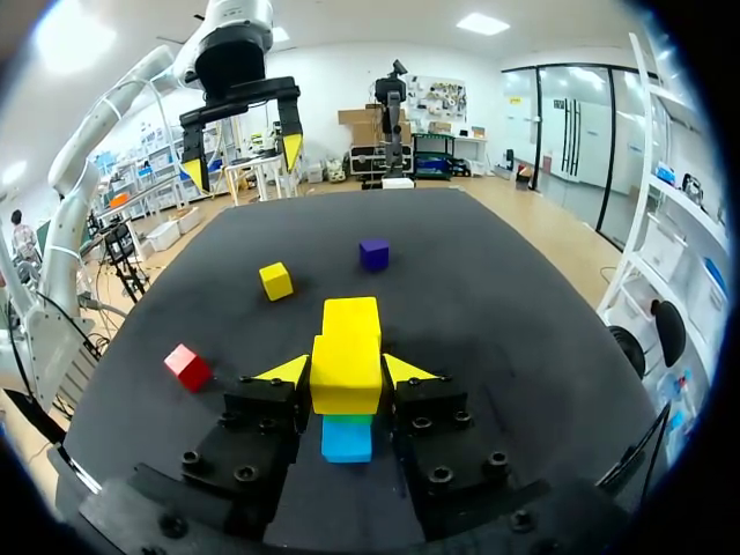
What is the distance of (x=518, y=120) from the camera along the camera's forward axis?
3.145 m

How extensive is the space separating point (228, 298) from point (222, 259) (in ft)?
0.395

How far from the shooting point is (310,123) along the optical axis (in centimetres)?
353.4

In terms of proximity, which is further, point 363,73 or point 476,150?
point 476,150

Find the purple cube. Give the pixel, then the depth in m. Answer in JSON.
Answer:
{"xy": [374, 253], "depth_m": 0.310}

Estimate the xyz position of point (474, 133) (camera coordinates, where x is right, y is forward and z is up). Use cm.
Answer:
(228.4, 368.4, 255.1)

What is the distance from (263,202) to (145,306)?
1.381ft

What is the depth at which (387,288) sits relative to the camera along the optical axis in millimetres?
288

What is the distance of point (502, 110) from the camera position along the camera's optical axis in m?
3.366

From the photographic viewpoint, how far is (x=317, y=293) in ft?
0.953

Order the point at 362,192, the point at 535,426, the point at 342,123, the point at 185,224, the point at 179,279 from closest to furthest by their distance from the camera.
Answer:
the point at 535,426 → the point at 179,279 → the point at 362,192 → the point at 185,224 → the point at 342,123

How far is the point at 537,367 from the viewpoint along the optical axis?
16.9 cm

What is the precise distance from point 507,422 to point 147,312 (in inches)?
17.81

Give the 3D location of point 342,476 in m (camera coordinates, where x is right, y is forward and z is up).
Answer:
(-0.007, 0.120, -0.140)

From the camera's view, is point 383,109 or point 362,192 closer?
point 362,192

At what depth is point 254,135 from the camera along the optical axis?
1791 mm

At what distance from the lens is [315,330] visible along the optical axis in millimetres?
241

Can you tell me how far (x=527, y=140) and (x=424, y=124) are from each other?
1.956 metres
